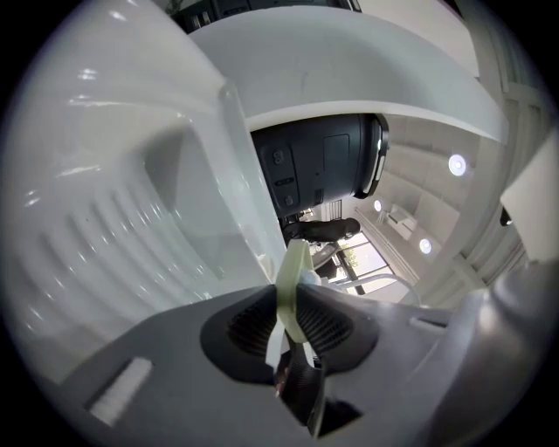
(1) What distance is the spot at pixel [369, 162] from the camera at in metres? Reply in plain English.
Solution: Approximately 0.54 meters.
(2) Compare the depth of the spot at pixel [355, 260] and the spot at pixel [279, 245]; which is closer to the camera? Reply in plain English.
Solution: Looks like the spot at pixel [279, 245].
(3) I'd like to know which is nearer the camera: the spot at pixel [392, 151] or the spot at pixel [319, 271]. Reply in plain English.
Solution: The spot at pixel [319, 271] is closer.
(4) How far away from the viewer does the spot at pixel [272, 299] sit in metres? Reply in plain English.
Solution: Somewhere near 0.10 meters.
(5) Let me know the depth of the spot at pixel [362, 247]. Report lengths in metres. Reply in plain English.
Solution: That's 5.49 meters.
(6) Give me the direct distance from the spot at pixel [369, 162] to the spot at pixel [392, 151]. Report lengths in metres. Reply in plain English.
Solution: It's about 5.66 meters.
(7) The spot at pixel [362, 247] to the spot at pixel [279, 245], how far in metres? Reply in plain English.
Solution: Roughly 6.52 meters in a straight line.
